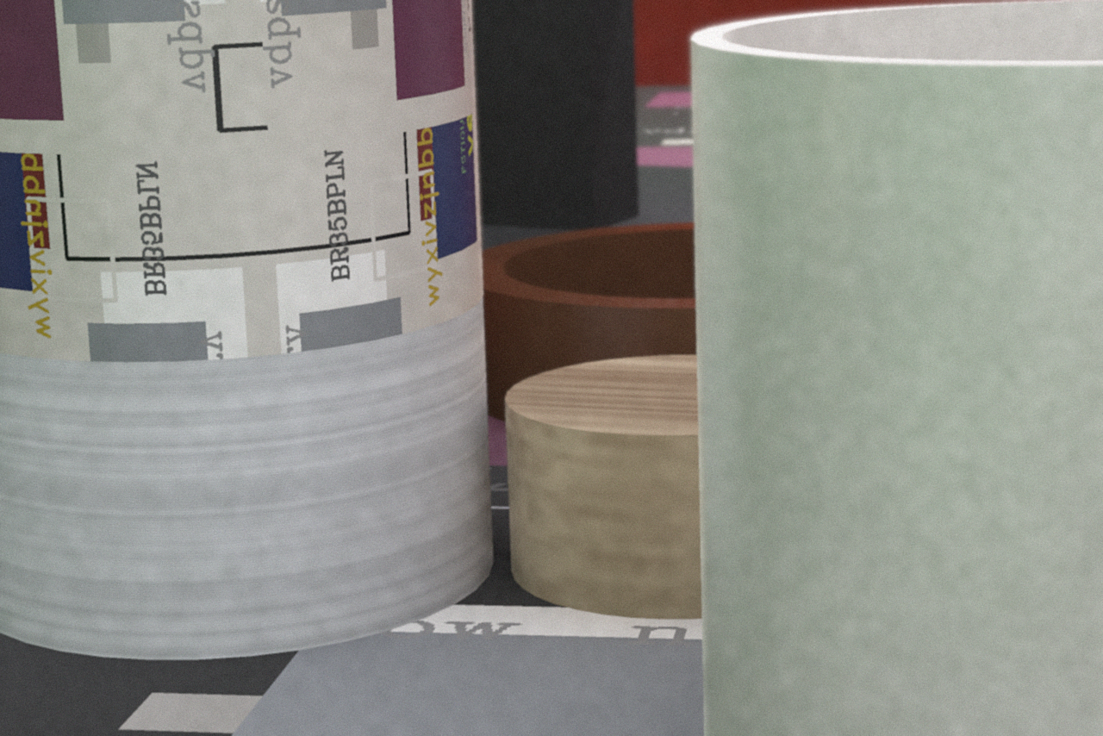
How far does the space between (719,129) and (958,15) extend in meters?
0.06

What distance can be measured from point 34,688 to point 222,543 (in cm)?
3.0

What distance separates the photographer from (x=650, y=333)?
39.5 cm

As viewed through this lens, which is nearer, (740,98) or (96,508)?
(740,98)

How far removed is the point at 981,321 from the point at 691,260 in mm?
280

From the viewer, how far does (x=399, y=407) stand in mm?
302

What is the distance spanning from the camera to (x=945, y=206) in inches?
7.72

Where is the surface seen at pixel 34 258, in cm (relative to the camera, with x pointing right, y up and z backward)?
(-6.6, 1.4, -29.0)

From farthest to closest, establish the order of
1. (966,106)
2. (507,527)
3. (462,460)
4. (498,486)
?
(498,486) > (507,527) > (462,460) > (966,106)

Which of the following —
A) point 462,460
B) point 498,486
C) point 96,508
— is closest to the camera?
point 96,508

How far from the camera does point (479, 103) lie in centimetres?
57.0

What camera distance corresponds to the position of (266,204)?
0.938 ft

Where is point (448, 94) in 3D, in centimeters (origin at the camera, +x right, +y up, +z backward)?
(-1.4, 3.7, -30.4)

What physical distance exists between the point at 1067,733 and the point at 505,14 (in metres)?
0.38

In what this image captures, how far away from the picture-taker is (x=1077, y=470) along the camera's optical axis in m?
0.20

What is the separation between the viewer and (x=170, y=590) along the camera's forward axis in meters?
0.29

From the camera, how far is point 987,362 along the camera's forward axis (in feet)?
0.65

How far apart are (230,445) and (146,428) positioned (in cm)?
1.1

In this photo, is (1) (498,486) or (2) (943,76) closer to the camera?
(2) (943,76)

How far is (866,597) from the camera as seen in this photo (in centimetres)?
20.9

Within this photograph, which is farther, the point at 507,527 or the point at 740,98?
the point at 507,527

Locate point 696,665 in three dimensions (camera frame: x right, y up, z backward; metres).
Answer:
(0.018, -0.038, -0.289)

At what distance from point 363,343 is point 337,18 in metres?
0.04
